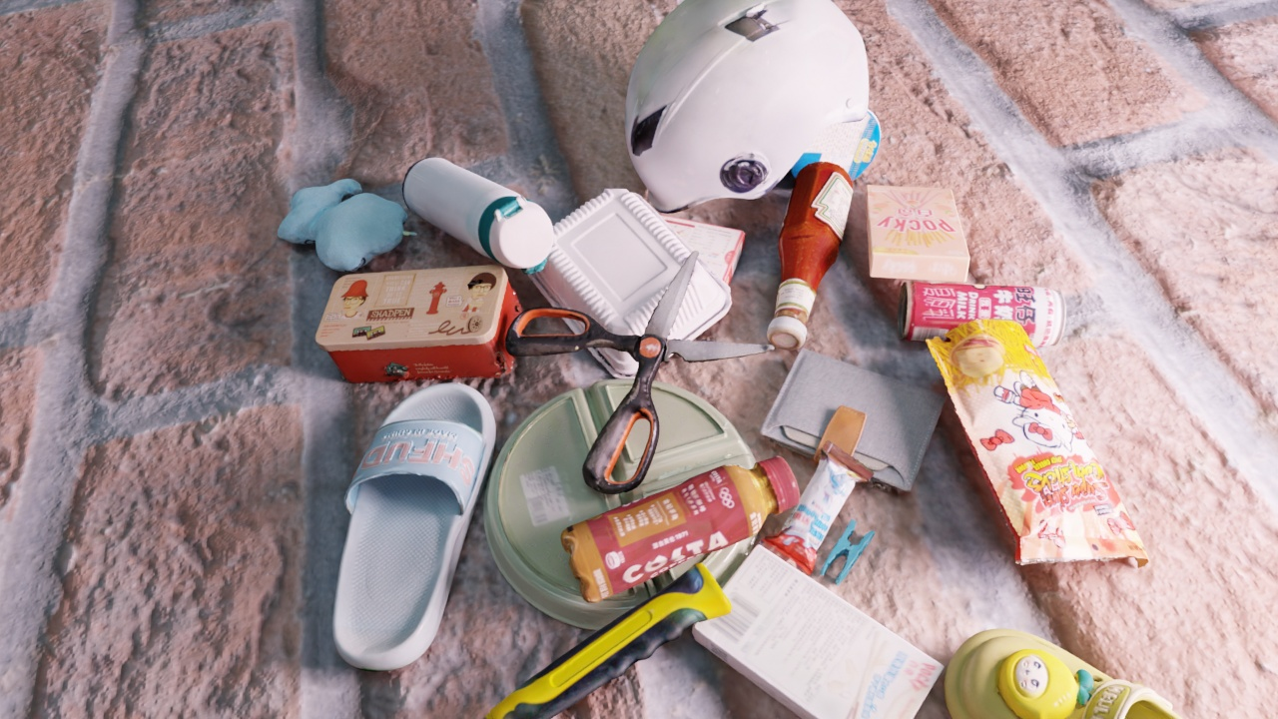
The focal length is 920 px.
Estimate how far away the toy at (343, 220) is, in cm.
94.4
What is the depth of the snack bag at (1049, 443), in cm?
71.6
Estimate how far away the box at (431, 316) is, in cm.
83.9
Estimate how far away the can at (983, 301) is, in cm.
81.0
